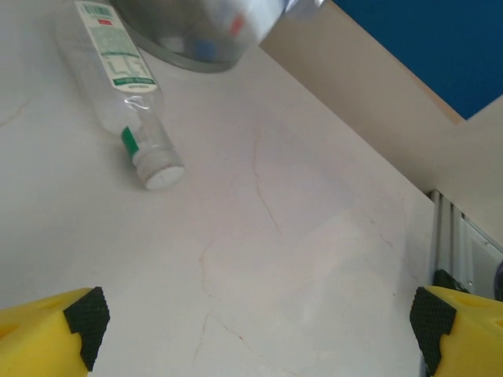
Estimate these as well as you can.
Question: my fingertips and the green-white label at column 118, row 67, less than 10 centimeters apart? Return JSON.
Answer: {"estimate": false}

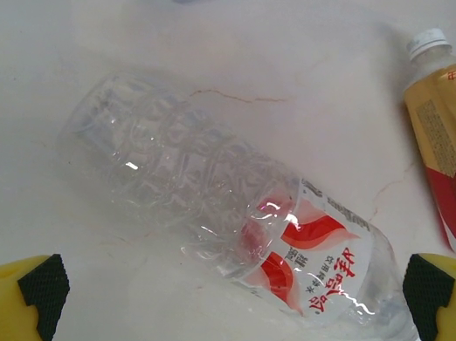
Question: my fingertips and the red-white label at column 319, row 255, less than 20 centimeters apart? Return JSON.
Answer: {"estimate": true}

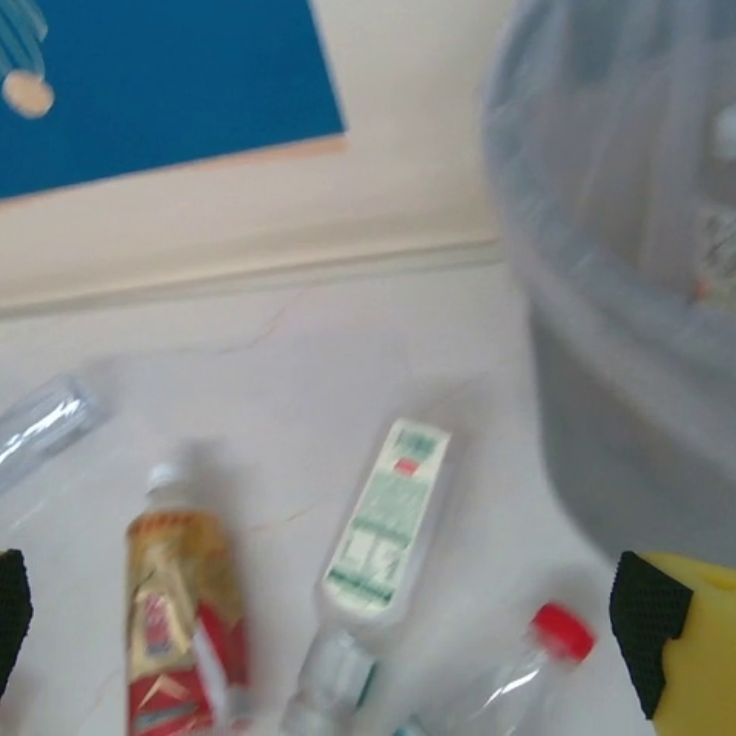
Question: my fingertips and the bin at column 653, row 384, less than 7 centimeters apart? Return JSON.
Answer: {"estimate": false}

